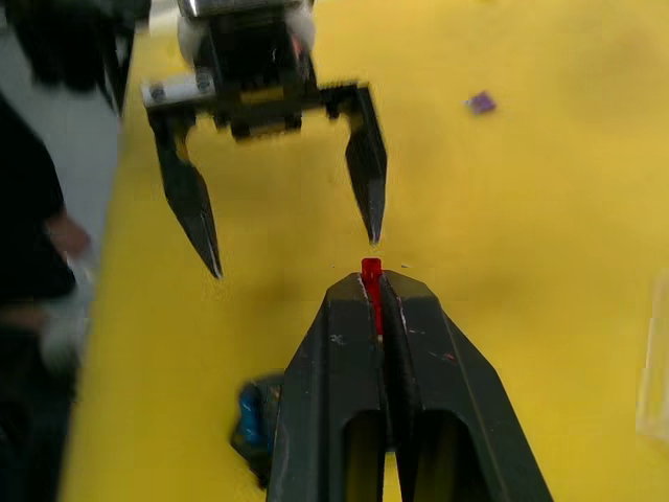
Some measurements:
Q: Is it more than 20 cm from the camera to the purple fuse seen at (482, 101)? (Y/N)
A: Y
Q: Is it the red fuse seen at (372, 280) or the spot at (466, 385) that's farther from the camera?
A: It's the red fuse seen at (372, 280).
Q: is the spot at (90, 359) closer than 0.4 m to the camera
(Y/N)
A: Y
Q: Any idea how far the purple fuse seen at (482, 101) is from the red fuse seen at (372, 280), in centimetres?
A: ~28.0 cm
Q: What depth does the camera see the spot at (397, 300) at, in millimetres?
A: Close to 76 mm.
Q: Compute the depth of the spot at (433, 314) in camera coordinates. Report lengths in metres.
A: Approximately 0.073 m.
